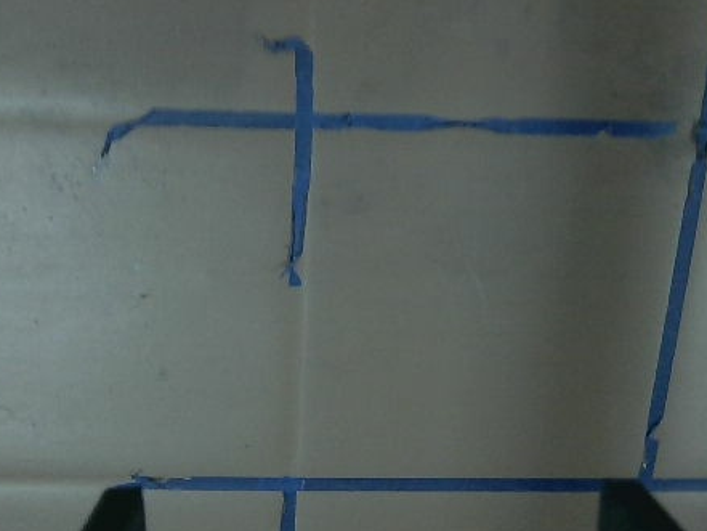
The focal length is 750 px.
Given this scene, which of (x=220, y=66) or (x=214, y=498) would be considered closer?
(x=220, y=66)

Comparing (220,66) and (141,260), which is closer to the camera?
(220,66)

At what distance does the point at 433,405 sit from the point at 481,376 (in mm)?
36

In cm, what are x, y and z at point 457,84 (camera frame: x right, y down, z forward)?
(6.0, -10.4, 42.9)

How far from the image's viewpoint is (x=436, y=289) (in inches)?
18.37

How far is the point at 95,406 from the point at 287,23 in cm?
26.5

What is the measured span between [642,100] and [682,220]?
80 millimetres

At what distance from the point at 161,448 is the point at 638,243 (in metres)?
0.328

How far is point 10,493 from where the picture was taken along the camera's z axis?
19.03 inches

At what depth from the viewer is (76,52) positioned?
0.404 meters

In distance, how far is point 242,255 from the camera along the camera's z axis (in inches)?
17.67

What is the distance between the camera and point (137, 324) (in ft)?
1.496

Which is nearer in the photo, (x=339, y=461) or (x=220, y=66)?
(x=220, y=66)

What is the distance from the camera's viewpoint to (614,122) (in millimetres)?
445

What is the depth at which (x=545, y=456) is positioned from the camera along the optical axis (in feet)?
1.673

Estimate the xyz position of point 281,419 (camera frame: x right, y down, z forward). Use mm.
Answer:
(-47, 99, 484)

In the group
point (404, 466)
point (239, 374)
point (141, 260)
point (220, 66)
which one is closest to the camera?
point (220, 66)

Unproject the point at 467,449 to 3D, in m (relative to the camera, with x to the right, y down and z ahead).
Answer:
(0.075, 0.121, 0.503)

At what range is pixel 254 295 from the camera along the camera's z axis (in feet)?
1.500

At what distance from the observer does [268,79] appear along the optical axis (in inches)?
16.47

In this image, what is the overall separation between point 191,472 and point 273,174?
206 mm

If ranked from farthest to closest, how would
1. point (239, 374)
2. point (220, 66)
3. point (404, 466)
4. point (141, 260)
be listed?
point (404, 466), point (239, 374), point (141, 260), point (220, 66)

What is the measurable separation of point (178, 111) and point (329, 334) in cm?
16.4
